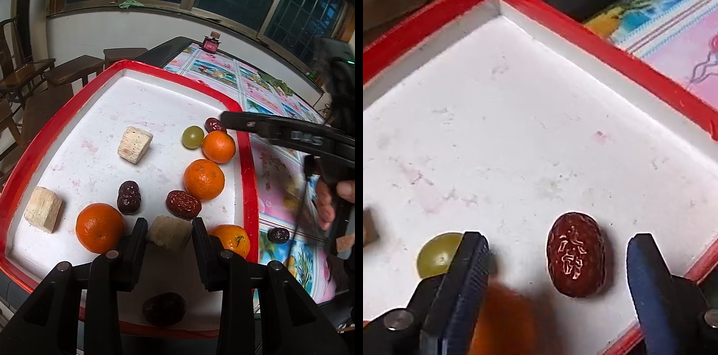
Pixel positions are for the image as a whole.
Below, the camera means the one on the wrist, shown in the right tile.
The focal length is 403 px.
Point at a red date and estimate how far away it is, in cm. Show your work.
Pixel: (576, 263)
Opposite edges: (577, 212), (577, 298)
Apparent span = 298 - 212 = 86 px
Real span: about 3.2 cm
Depth = focal length * real span / apparent span = 403 * 3.2 / 86 = 15.0 cm
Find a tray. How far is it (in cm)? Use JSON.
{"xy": [701, 115], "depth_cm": 15.9}
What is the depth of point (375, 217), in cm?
18.1
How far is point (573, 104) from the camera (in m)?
0.20
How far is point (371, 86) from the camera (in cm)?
23.0
